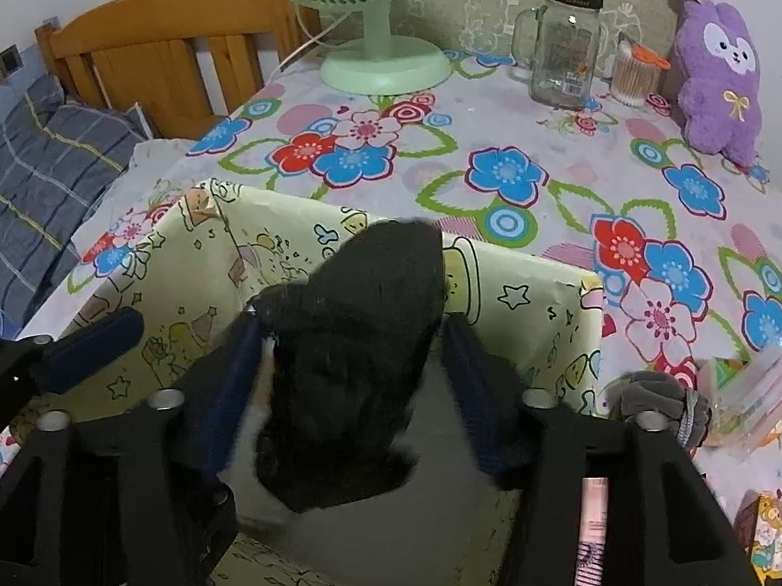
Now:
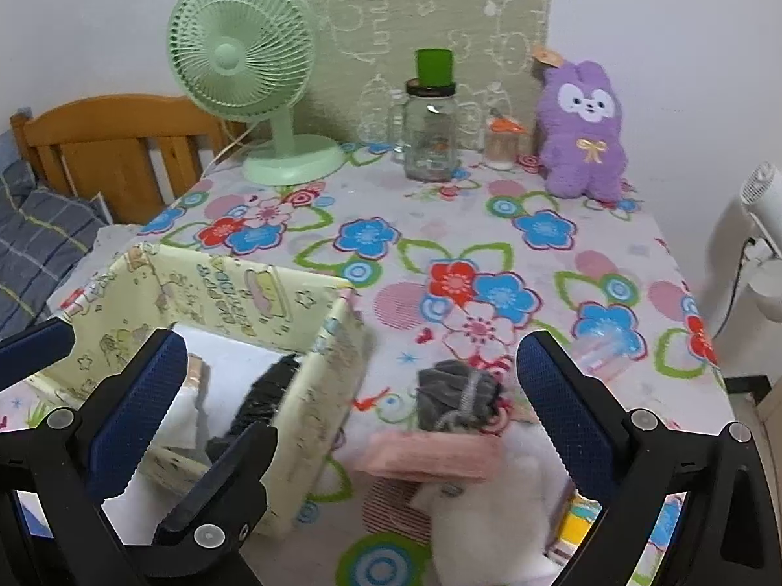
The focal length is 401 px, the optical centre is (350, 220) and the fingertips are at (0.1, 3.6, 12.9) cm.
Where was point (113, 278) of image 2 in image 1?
[159, 245]
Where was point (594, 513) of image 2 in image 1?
[769, 560]
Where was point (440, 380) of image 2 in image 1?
[652, 405]
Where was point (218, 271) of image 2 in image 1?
[353, 237]
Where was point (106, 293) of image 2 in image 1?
[148, 272]
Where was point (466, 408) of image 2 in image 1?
[683, 442]
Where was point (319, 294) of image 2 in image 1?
[541, 292]
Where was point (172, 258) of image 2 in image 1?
[261, 209]
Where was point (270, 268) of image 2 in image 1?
[463, 245]
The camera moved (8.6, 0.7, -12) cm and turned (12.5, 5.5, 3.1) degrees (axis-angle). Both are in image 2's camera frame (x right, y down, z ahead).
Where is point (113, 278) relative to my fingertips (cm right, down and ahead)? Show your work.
Match in image 1: (159, 245)
Lens distortion: too large to triangulate
Estimated depth ≈ 27.8 cm
Right of the camera ≈ -19.1 cm
Down from the camera ≈ 4.7 cm
Offset = (right, down, depth) - fingertips = (-19.1, 4.7, 27.8) - (0.1, 3.6, 12.9) = (-19.2, 1.1, 14.9) cm
Between the fingers? no
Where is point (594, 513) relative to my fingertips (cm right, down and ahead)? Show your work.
Match in image 1: (769, 560)
Lens distortion: too large to triangulate
Estimated depth ≈ 16.0 cm
Right of the camera ≈ 14.9 cm
Down from the camera ≈ 17.9 cm
Offset = (right, down, depth) - fingertips = (14.9, 17.9, 16.0) - (0.1, 3.6, 12.9) = (14.8, 14.3, 3.1) cm
Between the fingers? no
